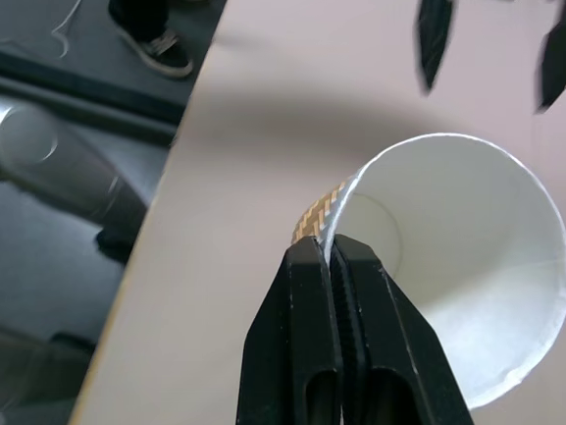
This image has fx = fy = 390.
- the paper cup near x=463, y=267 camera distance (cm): 12.5
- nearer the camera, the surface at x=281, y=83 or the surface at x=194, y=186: surface at x=194, y=186
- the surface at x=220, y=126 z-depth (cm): 35.7
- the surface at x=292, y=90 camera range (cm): 38.9
